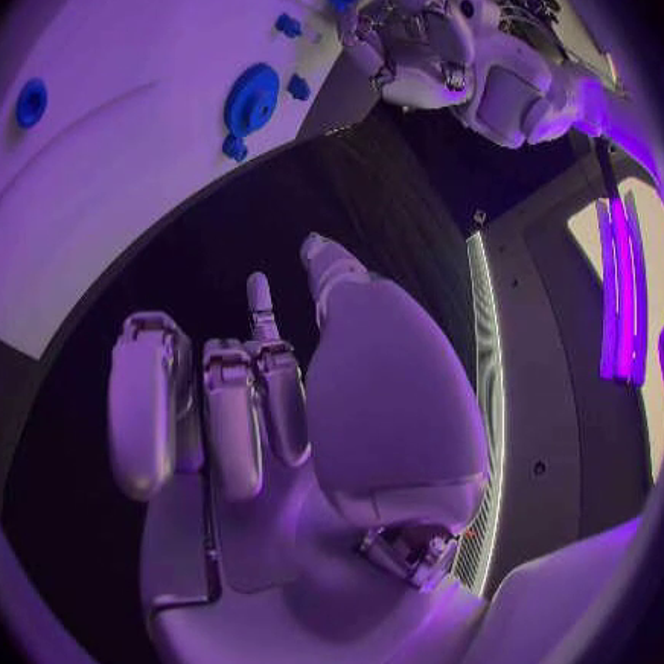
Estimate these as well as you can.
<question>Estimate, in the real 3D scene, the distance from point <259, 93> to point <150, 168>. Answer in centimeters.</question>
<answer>Roughly 10.3 cm.</answer>
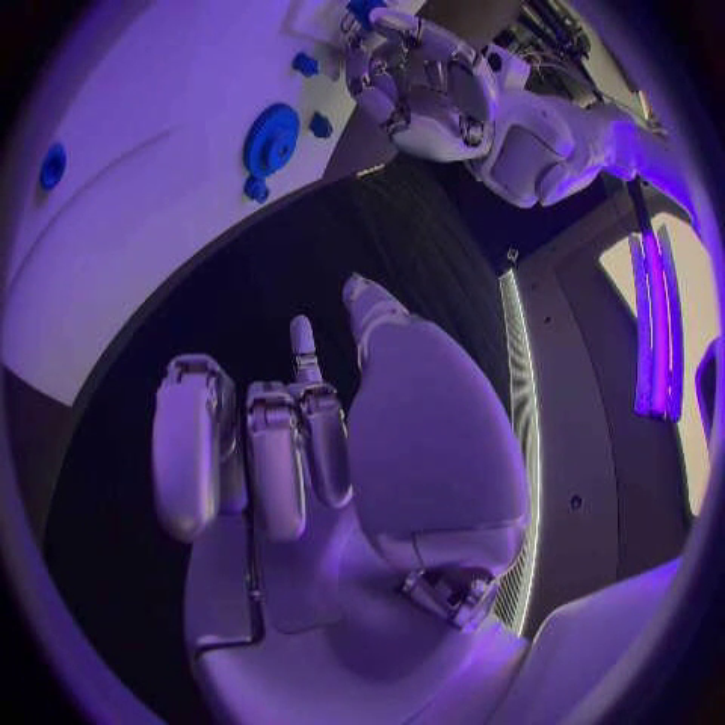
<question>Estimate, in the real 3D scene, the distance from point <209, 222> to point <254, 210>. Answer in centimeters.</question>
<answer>Roughly 7.1 cm.</answer>
